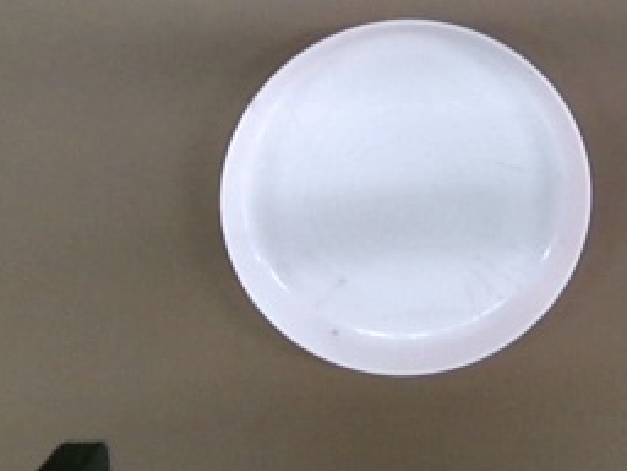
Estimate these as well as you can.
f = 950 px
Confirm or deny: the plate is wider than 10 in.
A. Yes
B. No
B. No
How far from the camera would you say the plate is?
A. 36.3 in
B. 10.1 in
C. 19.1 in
C. 19.1 in
